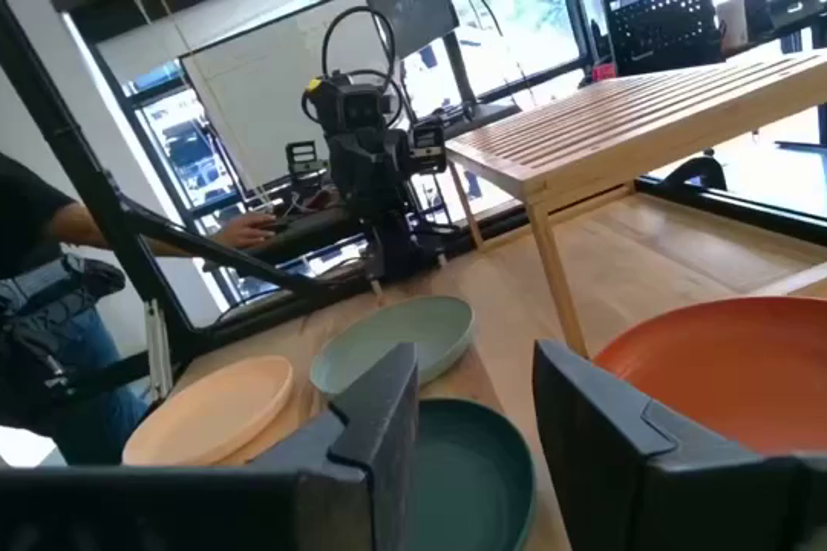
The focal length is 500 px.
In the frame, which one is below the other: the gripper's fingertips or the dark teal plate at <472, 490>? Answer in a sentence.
In the frame, the dark teal plate at <472, 490> is below the gripper's fingertips.

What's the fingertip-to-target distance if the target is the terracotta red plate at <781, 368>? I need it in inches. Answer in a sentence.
The Euclidean distance from the gripper fingertips to the terracotta red plate at <781, 368> is 11.8 inches.

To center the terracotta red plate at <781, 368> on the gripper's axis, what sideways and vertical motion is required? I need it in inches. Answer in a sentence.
To center the terracotta red plate at <781, 368> on the tool axis, the gripper moves 8.4 inches right and 4.3 inches down.

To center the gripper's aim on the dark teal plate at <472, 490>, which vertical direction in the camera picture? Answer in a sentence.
To aim directly at the dark teal plate at <472, 490>, the end effector must shift, in its own camera frame, down.

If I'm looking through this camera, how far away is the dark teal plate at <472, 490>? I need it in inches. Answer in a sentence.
The distance between the lens and the dark teal plate at <472, 490> is 12.4 inches.

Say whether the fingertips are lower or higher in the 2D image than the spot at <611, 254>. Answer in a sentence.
The fingertips are lower in the 2D image.

